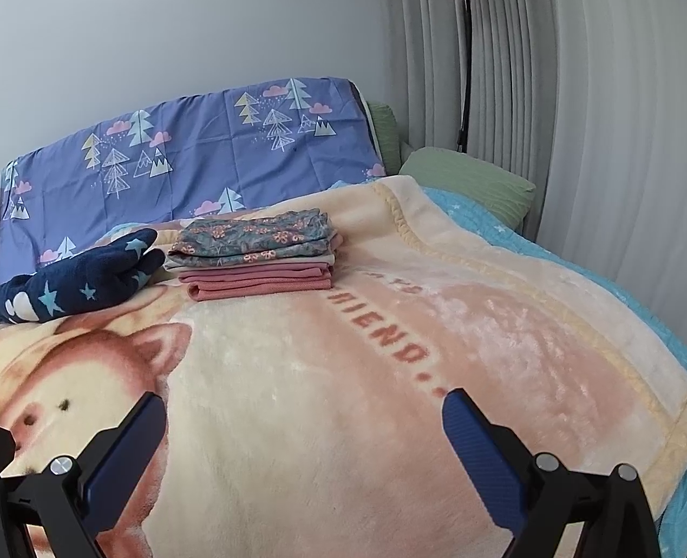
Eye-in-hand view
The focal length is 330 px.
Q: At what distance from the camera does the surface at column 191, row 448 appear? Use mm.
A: Maybe 226mm.
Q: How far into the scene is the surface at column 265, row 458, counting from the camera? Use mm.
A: 223mm.
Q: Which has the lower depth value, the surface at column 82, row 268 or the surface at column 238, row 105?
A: Going with the surface at column 82, row 268.
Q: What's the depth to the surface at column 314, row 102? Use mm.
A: 1157mm, roughly.
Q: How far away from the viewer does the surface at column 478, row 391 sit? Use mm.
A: About 263mm.
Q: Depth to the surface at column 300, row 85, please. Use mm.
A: 1146mm from the camera.
